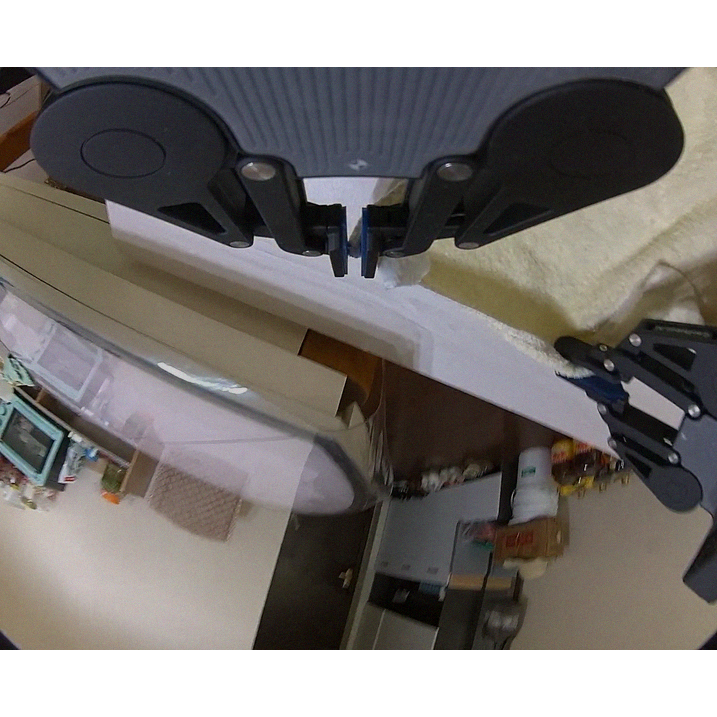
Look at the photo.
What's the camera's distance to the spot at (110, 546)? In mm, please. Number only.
1019
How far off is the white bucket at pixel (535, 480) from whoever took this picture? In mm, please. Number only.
1649
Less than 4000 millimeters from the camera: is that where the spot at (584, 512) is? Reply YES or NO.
YES
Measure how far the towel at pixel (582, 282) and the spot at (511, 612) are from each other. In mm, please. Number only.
2226
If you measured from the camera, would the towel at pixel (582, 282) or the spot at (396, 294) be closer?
towel at pixel (582, 282)
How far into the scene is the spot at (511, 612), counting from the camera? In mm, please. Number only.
1393
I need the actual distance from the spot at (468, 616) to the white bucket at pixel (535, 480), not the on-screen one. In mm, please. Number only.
1108
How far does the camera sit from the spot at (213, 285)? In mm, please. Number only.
258
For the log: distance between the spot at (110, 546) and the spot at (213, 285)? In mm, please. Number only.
1615
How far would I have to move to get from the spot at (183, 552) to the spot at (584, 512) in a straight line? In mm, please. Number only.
2152
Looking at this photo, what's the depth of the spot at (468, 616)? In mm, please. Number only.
1641
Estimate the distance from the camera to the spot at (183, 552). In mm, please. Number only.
1177
